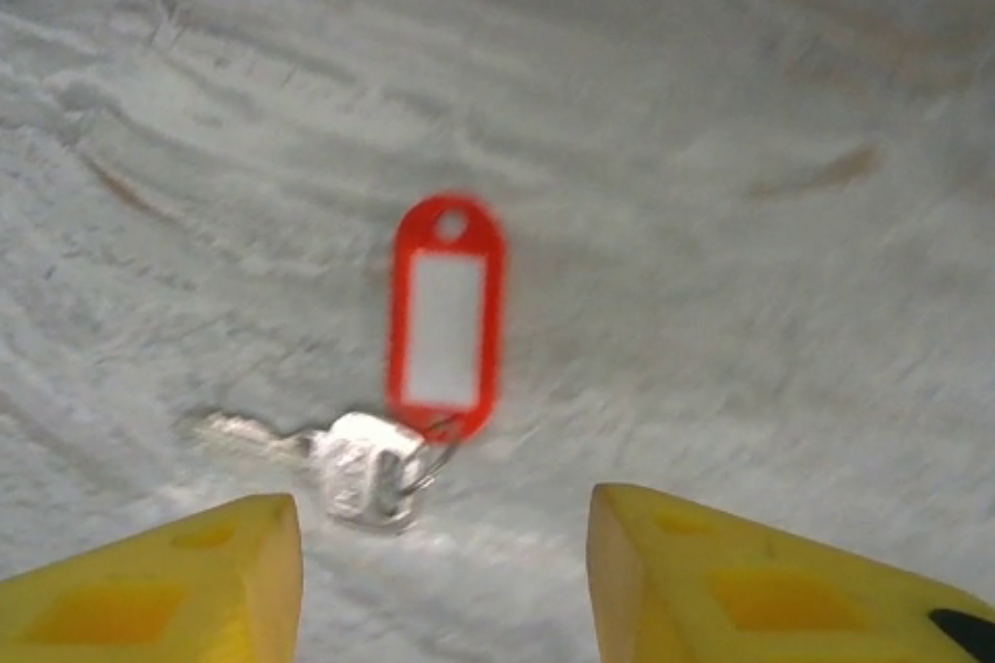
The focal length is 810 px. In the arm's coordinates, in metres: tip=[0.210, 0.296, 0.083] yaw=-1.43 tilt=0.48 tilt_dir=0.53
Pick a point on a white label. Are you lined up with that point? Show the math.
White label: at (445, 316)
Where the gripper would land: (510, 405)
Offset right in the picture ≈ -0.013 m
Offset up in the picture ≈ 0.017 m
Picture right, in the arm's axes = (cos(yaw), sin(yaw)) = (cos(-1.43), sin(-1.43)) = (0.140, -0.990)
Picture up, in the arm's axes = (-sin(yaw), cos(yaw)) = (0.990, 0.140)
Move = offset right · picture right + offset up · picture up = -0.013 · (0.140, -0.990) + 0.017 · (0.990, 0.140) = (0.015, 0.015) m
Target = tip + move = (0.210, 0.296) + (0.015, 0.015) = (0.225, 0.311) m
Distance to move = √(0.015² + 0.015²) = 0.021 m
Lined up (within 0.02 m)? 0.021 ≥ 0.02, so no
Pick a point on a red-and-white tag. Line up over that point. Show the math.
Red-and-white tag: at (449, 248)
Where the gripper would land: (510, 405)
Offset right in the picture ≈ -0.011 m
Offset up in the picture ≈ 0.031 m
Picture right, in the arm's axes = (cos(yaw), sin(yaw)) = (cos(-1.43), sin(-1.43)) = (0.140, -0.990)
Picture up, in the arm's axes = (-sin(yaw), cos(yaw)) = (0.990, 0.140)
Move = offset right · picture right + offset up · picture up = -0.011 · (0.140, -0.990) + 0.031 · (0.990, 0.140) = (0.029, 0.015) m
Target = tip + move = (0.210, 0.296) + (0.029, 0.015) = (0.239, 0.311) m
Distance to move = √(0.029² + 0.015²) = 0.033 m
Lined up to begin with (within 0.02 m)? 0.033 ≥ 0.02, so no
